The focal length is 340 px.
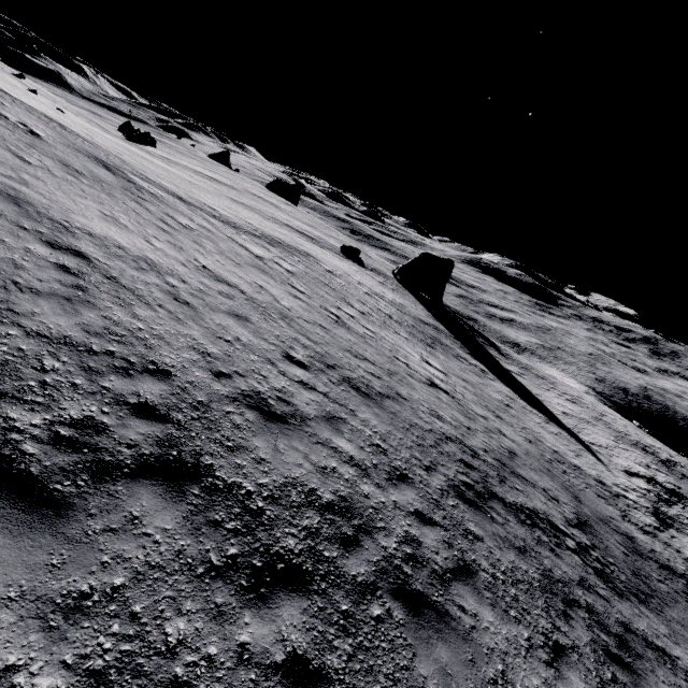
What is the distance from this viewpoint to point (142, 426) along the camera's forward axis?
5363 mm

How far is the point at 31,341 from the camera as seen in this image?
5414 mm

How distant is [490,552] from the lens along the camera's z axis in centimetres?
794

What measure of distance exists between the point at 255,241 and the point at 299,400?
14.3 metres

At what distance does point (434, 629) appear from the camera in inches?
214

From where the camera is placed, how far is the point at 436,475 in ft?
30.5

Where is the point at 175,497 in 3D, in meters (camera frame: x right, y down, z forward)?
(-2.33, 2.13, 4.77)

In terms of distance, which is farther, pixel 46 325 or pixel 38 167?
pixel 38 167

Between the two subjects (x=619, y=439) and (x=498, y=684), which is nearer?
(x=498, y=684)

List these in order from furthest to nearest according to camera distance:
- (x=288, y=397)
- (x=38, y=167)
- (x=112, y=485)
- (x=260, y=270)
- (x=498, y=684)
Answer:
1. (x=260, y=270)
2. (x=38, y=167)
3. (x=288, y=397)
4. (x=498, y=684)
5. (x=112, y=485)

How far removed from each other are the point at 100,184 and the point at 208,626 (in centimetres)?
1464

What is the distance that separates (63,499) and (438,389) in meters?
13.8

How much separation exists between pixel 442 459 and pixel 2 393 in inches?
385

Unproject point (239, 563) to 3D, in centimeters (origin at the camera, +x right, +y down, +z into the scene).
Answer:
(-139, 291, 455)

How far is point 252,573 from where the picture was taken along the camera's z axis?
455 cm

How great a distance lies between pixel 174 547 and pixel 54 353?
12.1ft

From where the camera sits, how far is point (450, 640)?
5438mm

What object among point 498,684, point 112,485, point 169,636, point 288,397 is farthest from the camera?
point 288,397

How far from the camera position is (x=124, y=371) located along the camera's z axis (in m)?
6.02

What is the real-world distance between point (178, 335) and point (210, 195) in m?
25.0

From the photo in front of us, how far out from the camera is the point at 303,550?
5.22 metres

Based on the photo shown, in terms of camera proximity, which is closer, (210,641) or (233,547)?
(210,641)

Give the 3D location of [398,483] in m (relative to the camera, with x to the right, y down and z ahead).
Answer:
(1.26, 3.24, 8.00)
